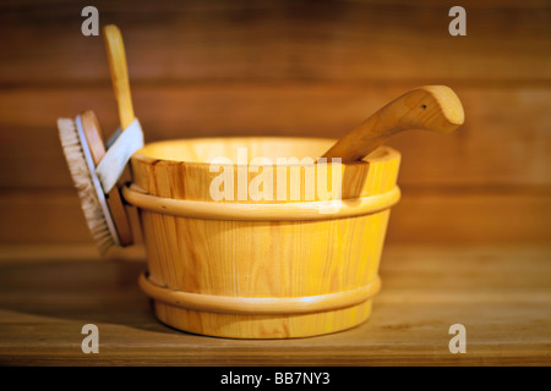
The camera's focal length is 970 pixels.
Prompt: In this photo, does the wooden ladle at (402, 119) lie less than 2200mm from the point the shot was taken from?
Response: Yes.

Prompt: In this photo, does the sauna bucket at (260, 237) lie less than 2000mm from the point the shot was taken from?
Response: Yes.

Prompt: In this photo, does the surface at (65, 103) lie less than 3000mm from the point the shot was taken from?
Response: Yes.

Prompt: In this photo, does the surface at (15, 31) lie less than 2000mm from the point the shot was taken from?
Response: Yes.

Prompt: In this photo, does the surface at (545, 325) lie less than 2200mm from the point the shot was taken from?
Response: Yes.

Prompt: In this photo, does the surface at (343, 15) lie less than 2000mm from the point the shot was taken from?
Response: Yes.

